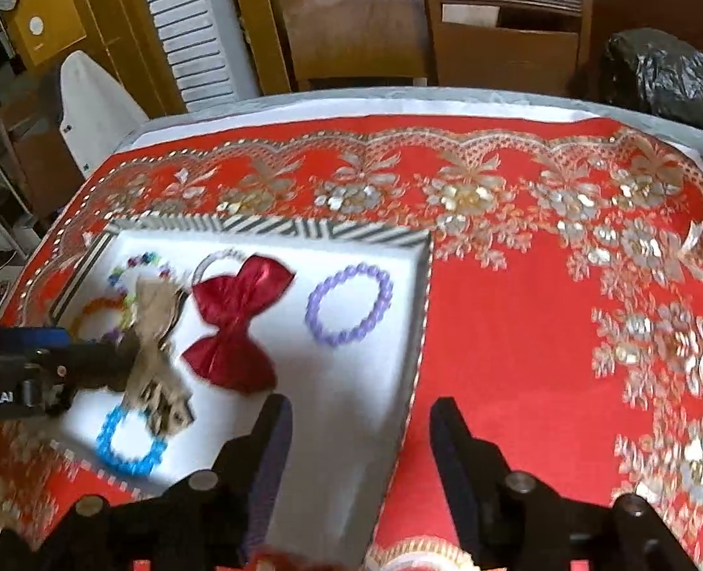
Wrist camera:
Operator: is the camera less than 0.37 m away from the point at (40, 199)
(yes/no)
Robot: No.
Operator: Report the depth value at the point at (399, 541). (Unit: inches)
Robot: 7.5 in.
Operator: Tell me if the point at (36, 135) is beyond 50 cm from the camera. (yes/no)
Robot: Yes.
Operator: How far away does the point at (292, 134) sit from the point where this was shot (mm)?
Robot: 476 mm.
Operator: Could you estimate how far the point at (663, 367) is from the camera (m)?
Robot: 0.225 m.
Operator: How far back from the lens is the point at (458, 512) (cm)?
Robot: 8.2 cm.
